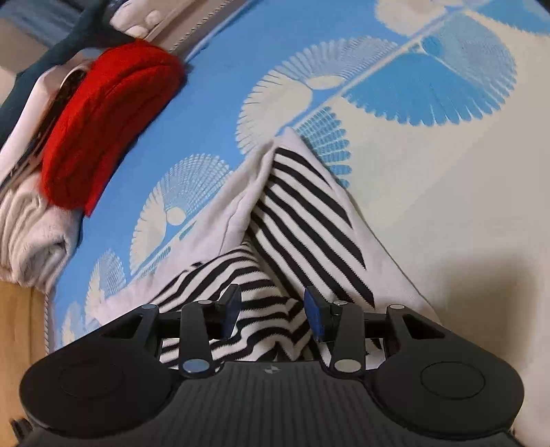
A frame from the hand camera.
**Distance of pixel [338, 164] from camera < 7.3 inches? Write 1 for yes and 0 for no.**
0

**Find the distance between pixel [302, 206] and the camera. Use a full sentence.**
Looking through the camera, pixel [302, 206] is about 10.0 inches away.

**Looking at this photo, what's the depth of pixel [195, 160]? Use a full sentence.**
Relative to the camera, pixel [195, 160] sits at a depth of 16.3 inches.

**Depth to pixel [383, 109], please. Use a full sentence.**
Pixel [383, 109] appears at a camera distance of 9.7 inches.

**Which one is closer to the lens, pixel [174, 232] or pixel [89, 307], in this image? Use a full sentence.**
Between pixel [174, 232] and pixel [89, 307], the lens is nearest to pixel [174, 232].

**I want to know how far pixel [360, 29] is from the camera. Use a full sentence.**
The distance from the camera to pixel [360, 29] is 12.0 inches.

**If you measured straight from pixel [195, 160] to pixel [338, 164] with a ruler, what would you get? Use a full sentence.**
The direct distance between pixel [195, 160] and pixel [338, 164] works out to 10.2 inches.

